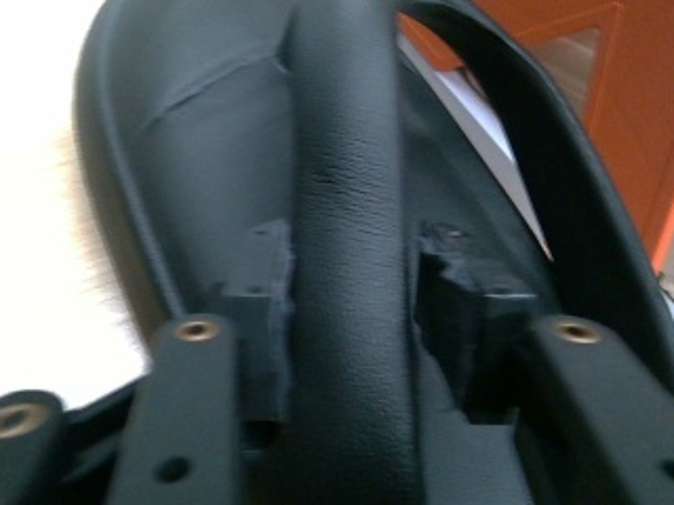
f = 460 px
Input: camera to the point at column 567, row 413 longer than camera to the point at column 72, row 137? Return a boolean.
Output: false
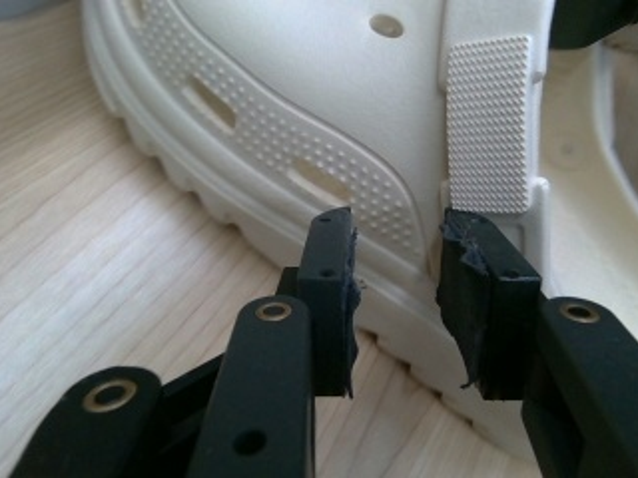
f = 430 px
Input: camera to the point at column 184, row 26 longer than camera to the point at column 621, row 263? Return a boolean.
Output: false
